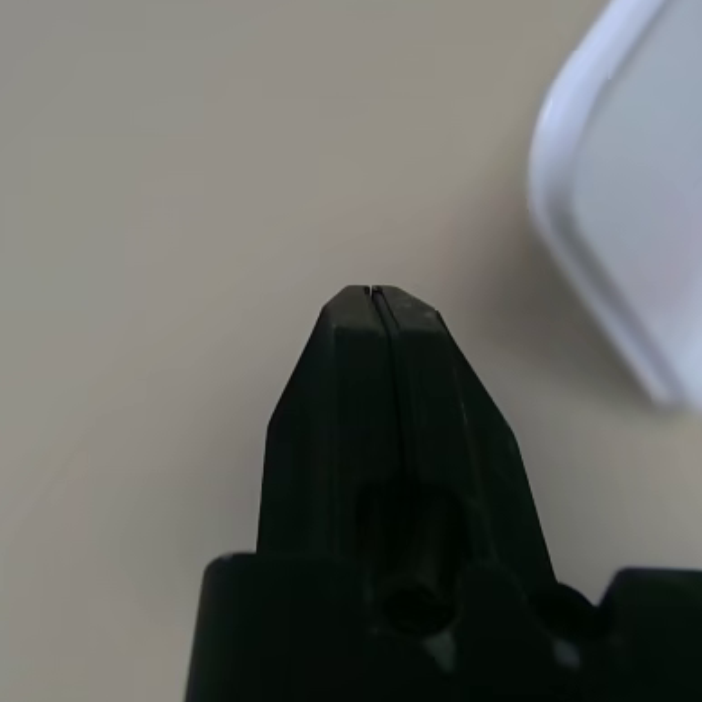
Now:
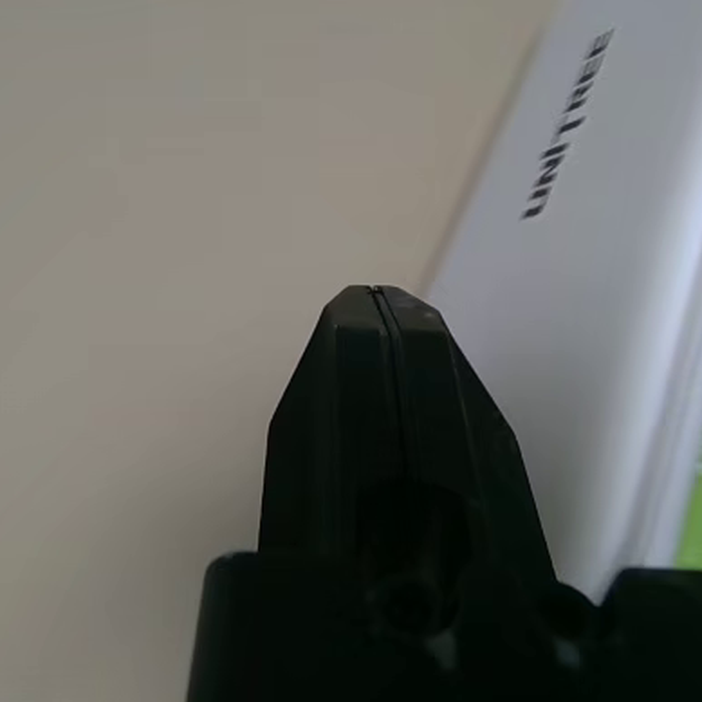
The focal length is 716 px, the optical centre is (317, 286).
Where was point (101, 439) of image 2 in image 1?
[453, 226]
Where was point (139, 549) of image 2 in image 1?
[492, 338]
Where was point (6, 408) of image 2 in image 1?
[350, 183]
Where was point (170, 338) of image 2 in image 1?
[533, 133]
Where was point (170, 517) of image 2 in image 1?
[528, 313]
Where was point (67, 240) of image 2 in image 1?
[416, 21]
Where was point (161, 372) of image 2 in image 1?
[522, 167]
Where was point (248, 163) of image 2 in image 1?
out of view
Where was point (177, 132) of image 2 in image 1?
out of view
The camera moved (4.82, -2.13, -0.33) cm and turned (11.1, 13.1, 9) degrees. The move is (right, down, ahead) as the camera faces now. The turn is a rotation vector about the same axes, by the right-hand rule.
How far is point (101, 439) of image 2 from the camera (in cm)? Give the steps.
Match in image 1: (453, 226)
Lens distortion: small
Without the rotation = (453, 226) rotated by (-11.1, -13.1, -9) degrees = (288, 358)
Disparity in x = 288 - 101 = 187 px
Pixels from centre = 288 - 317 = -29 px
Depth = (focal length * move right - pixels from centre * move ahead) / disparity = (716 * 4.82 - (-29) * (-0.33)) / 187 = (3451.12 - 9.57) / 187 = 3441.55 / 187 = 18.4 cm
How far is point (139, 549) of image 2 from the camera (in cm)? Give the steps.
Match in image 1: (492, 338)
Lens distortion: small
Without the rotation = (492, 338) rotated by (-11.1, -13.1, -9) degrees = (345, 462)
Disparity in x = 345 - 139 = 206 px
Pixels from centre = 345 - 317 = 28 px
Depth = (focal length * move right - pixels from centre * move ahead) / disparity = (716 * 4.82 - 28 * (-0.33)) / 206 = (3451.12 - (-9.24)) / 206 = 3460.36 / 206 = 16.8 cm
